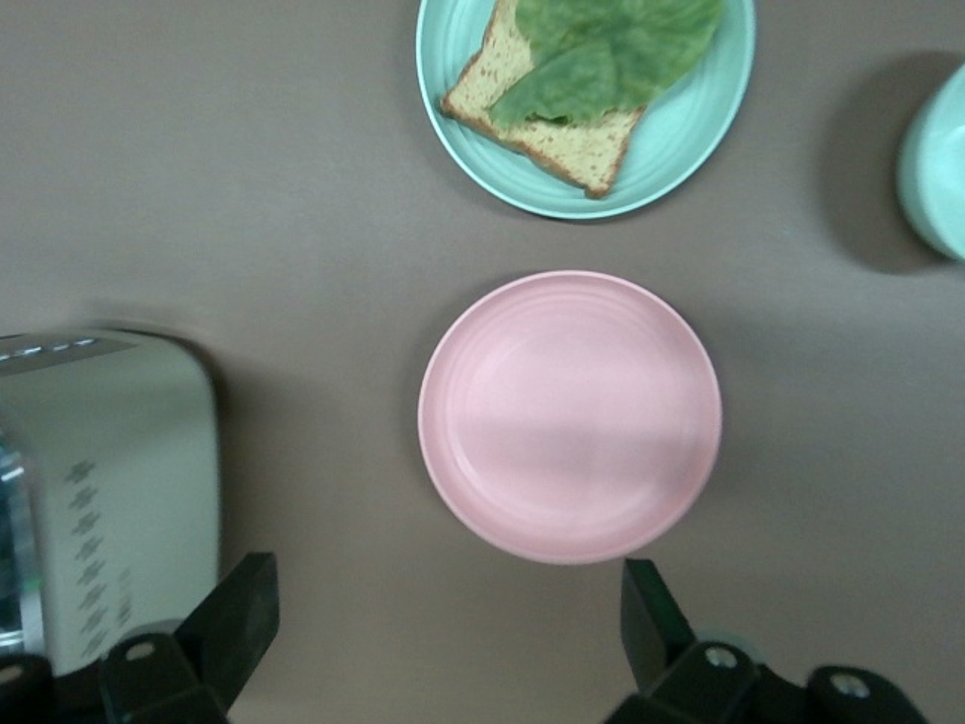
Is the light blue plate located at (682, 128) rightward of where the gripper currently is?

yep

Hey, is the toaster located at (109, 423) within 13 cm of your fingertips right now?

nope

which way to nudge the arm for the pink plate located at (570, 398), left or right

right

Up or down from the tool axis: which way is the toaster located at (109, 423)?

up

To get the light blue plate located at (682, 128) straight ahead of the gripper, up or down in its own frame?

up

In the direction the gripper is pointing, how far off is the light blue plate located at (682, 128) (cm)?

around 21.6 cm

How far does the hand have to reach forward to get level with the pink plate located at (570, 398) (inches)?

around 9.7 in

